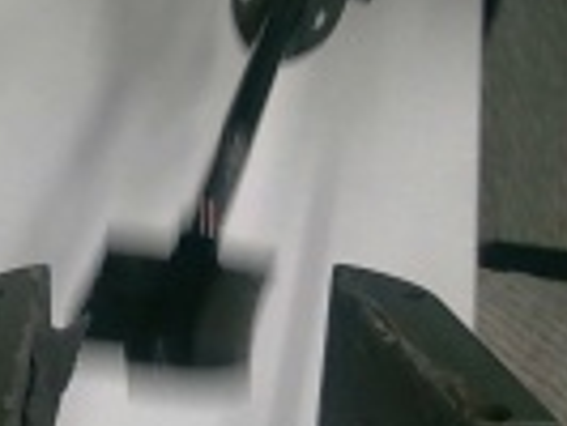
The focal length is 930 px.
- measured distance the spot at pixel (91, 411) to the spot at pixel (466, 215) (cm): 12.0
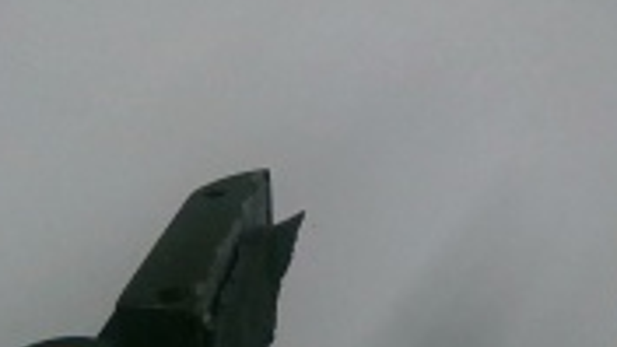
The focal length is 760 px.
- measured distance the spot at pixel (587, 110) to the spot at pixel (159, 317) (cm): 15.3
